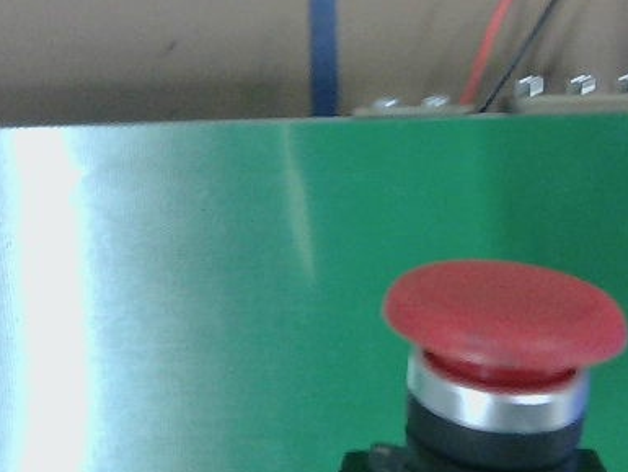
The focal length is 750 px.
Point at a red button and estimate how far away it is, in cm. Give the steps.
Pixel: (496, 324)
Endpoints: (390, 325), (625, 325)
Span in pixels = 625 - 390 = 235 px
Actual span ≈ 4.4 cm
Depth = focal length · actual span / span in pixels = 750 · 4.4 / 235 = 14.0 cm
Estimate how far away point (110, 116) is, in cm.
29.4
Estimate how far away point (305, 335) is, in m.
0.233
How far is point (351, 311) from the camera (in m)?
0.232
